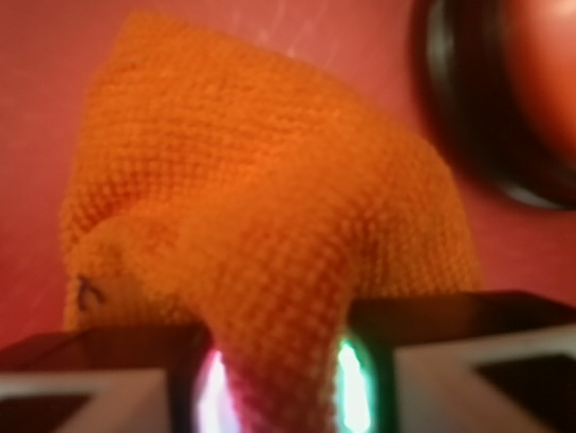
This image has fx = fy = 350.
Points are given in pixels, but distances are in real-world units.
(1) Next, the distance between the spot at pixel (0,317) and the spot at pixel (8,76).
Solution: Straight line: 6.7 cm.
(2) So how far away from us is the spot at pixel (310,5) in this picture?
Solution: Approximately 9.0 cm.
(3) Depth to the spot at pixel (17,144), please.
Solution: Roughly 8.9 cm.
(4) Measure how far the spot at pixel (56,311) and the spot at pixel (54,144) are from each other.
Solution: Around 4.6 cm.
(5) Depth of the spot at pixel (8,76) from the viewer?
Solution: Close to 8.7 cm.
(6) i need the depth for the spot at pixel (28,128)
Solution: The camera is 8.8 cm from the spot at pixel (28,128).
